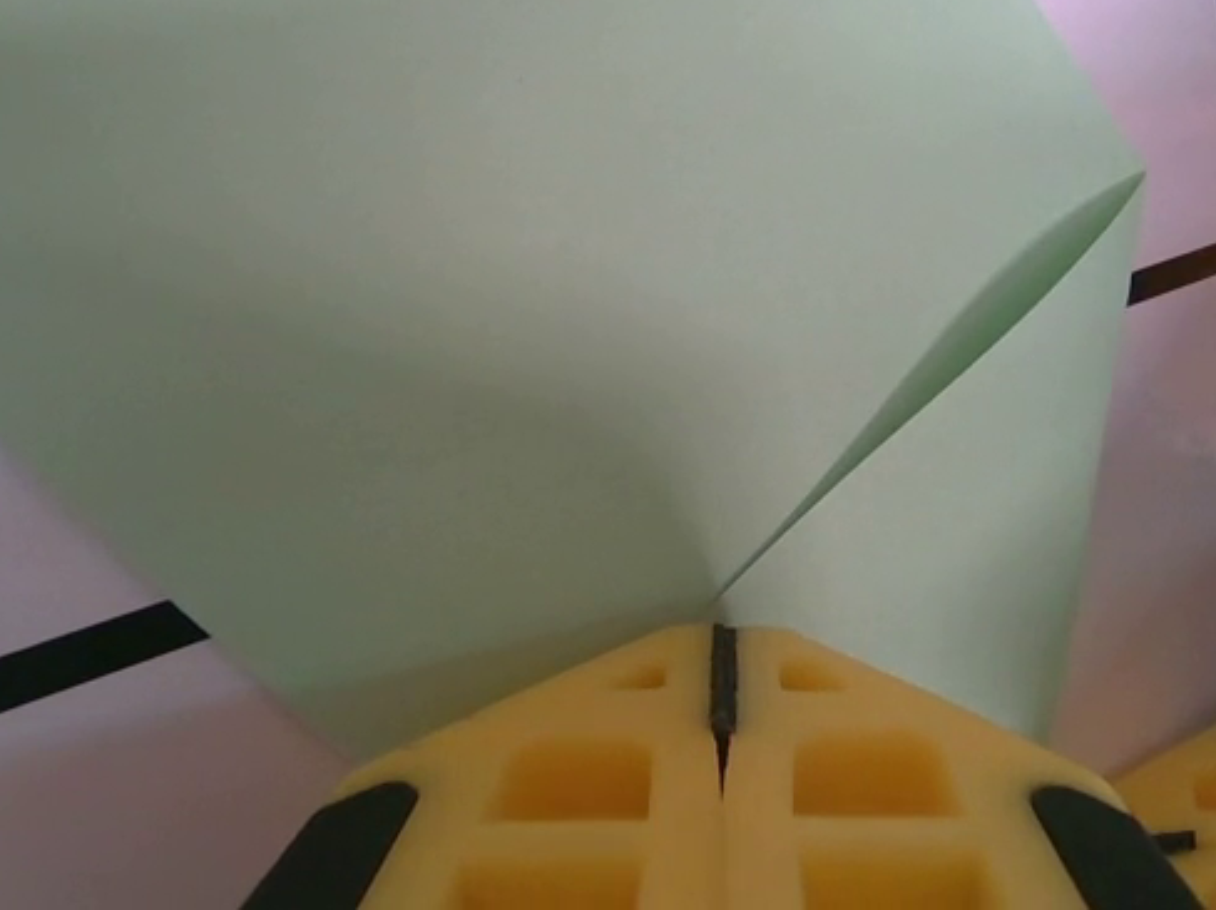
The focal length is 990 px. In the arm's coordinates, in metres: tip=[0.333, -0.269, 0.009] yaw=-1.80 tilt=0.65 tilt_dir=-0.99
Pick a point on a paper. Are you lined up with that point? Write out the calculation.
Paper: at (483, 140)
Where the gripper would land if lowered straight down: (714, 670)
Error right in the image ≈ -0.023 m
Error up in the image ≈ 0.050 m
Image right, in the arm's axes = (cos(yaw), sin(yaw)) = (cos(-1.80), sin(-1.80)) = (-0.227, -0.974)
Image up, in the arm's axes = (-sin(yaw), cos(yaw)) = (0.974, -0.227)
Move = error right × image right + error up × image up = -0.023 × (-0.227, -0.974) + 0.050 × (0.974, -0.227) = (0.054, 0.011) m
Goal = tip + move = (0.333, -0.269) + (0.054, 0.011) = (0.387, -0.258) m
Distance to move = √(0.054² + 0.011²) = 0.055 m
Lined up (within 0.02 m)? 0.055 ≥ 0.02, so no
